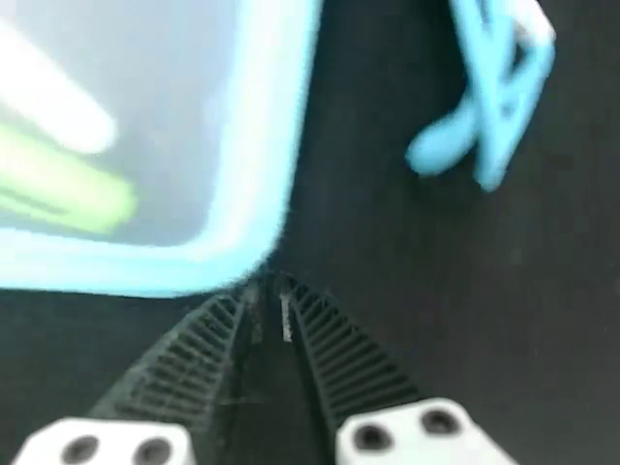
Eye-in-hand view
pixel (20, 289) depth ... 11.4 cm
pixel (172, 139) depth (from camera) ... 12.1 cm
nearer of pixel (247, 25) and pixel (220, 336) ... pixel (220, 336)
